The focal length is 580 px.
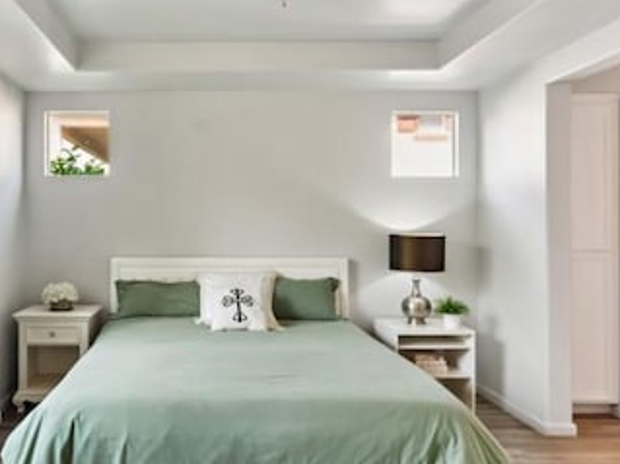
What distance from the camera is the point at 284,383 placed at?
2.60m

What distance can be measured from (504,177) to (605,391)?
1.57 metres

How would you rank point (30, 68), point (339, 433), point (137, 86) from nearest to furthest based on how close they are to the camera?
point (339, 433) → point (30, 68) → point (137, 86)

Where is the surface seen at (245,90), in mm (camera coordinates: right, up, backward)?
(-512, 1093, -4379)

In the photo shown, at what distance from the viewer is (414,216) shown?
471cm

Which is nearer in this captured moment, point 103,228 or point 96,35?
point 96,35

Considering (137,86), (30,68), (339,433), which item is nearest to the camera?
(339,433)

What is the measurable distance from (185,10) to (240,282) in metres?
1.80

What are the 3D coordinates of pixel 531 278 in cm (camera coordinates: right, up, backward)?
(139, -29, -414)

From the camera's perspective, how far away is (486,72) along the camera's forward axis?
421cm

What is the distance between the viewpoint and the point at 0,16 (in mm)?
2555

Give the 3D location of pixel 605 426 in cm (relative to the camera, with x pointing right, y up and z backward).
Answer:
(183, -124, -421)

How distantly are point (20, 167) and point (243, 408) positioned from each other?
2.82 meters

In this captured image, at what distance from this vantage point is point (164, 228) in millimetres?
4335

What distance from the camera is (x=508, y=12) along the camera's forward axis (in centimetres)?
316

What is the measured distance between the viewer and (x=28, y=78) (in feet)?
12.2

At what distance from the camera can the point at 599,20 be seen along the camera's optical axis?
3.23m

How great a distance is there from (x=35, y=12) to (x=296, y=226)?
247 cm

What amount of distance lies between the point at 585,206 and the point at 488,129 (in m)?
0.86

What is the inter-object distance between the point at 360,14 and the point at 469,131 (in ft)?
5.50

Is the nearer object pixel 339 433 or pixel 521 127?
pixel 339 433

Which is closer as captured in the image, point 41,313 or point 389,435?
point 389,435

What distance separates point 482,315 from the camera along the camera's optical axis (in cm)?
473
